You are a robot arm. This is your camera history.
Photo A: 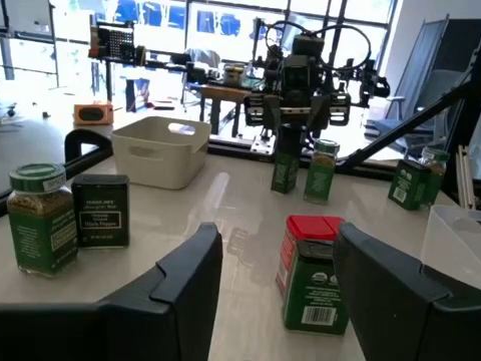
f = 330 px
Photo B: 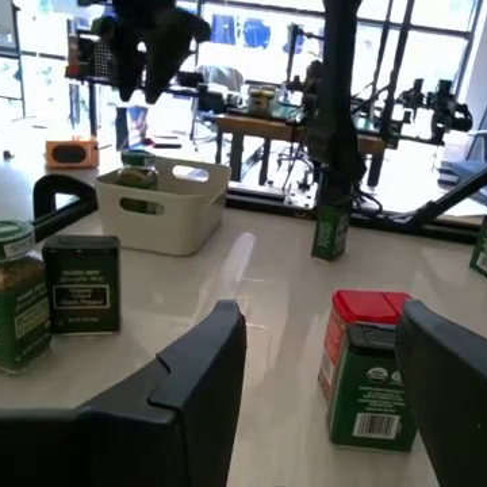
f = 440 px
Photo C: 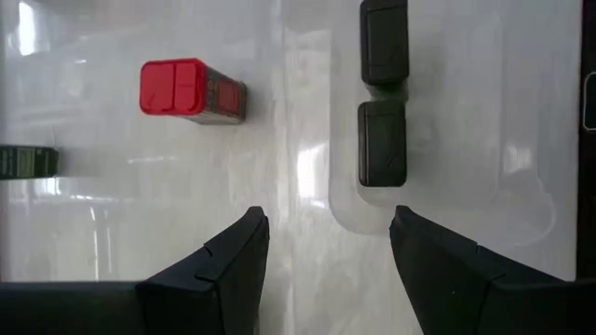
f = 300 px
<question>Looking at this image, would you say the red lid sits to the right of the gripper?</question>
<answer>nope</answer>
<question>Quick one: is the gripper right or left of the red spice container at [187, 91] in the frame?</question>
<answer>right</answer>
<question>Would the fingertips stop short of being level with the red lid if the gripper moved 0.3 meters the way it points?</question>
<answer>nope</answer>
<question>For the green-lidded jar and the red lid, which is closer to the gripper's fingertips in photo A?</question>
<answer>the red lid</answer>
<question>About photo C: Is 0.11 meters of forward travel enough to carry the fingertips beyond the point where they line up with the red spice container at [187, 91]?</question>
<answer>nope</answer>
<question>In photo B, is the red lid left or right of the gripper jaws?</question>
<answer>right</answer>
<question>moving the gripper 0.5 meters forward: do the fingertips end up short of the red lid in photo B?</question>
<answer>nope</answer>
